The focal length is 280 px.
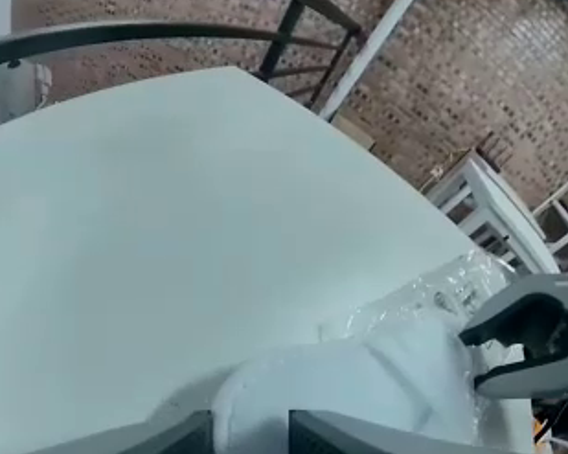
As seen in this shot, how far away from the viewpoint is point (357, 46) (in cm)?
229.0

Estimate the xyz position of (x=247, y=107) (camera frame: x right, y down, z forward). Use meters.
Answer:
(-0.045, -0.157, 0.357)

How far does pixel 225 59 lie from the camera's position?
8.988ft

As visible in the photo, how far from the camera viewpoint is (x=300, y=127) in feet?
1.29

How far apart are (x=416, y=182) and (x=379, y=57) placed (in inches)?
47.32

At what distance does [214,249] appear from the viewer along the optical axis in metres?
0.18

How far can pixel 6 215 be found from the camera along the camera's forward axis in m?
0.12

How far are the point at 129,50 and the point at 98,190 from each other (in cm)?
395.7

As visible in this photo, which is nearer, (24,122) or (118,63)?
(24,122)

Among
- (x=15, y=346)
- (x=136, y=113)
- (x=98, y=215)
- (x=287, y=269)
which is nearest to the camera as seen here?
(x=15, y=346)

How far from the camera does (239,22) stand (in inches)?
98.38

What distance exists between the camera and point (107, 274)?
129mm

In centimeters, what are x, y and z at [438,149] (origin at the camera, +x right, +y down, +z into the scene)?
(143.5, -74.9, 249.9)

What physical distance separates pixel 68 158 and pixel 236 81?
305 millimetres

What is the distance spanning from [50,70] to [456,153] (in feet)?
18.45

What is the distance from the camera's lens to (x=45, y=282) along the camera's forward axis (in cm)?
10.8

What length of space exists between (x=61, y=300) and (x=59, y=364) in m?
0.03

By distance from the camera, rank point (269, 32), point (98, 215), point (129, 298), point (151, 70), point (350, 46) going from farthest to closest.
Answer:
point (151, 70)
point (350, 46)
point (269, 32)
point (98, 215)
point (129, 298)

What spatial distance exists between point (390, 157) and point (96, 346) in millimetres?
2922

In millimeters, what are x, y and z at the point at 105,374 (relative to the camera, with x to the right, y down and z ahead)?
(-79, 64, 97)

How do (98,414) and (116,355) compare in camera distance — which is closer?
(98,414)

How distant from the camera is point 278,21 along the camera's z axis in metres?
2.40

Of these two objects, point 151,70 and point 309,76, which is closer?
point 309,76
